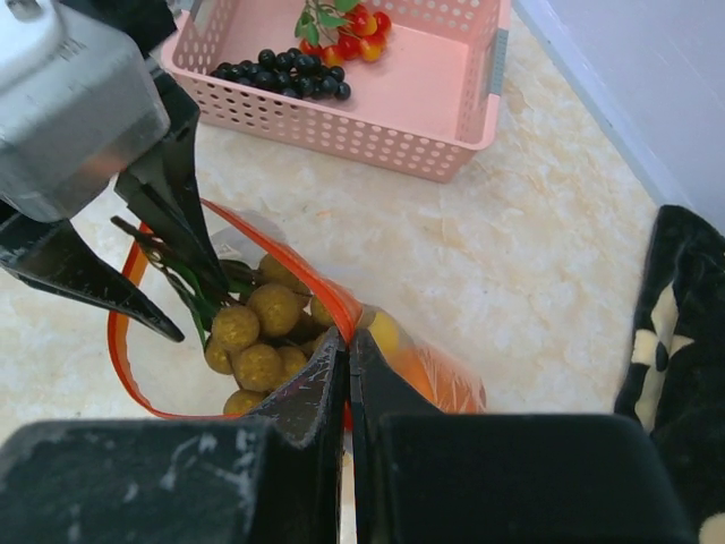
**From the camera, how far is the pink basket? (Unit: centimeters) Roughly is fine. Return JSON.**
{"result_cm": 48}

**Along the viewing direction, how far away is the yellow fruit at (x=235, y=328)? (Unit: centimeters) Roughly is fine. Return JSON.**
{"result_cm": 22}

**How far should the jaws open to grab the yellow fruit at (x=235, y=328)? (Unit: centimeters) Roughly is fine. Return JSON.**
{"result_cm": 2}

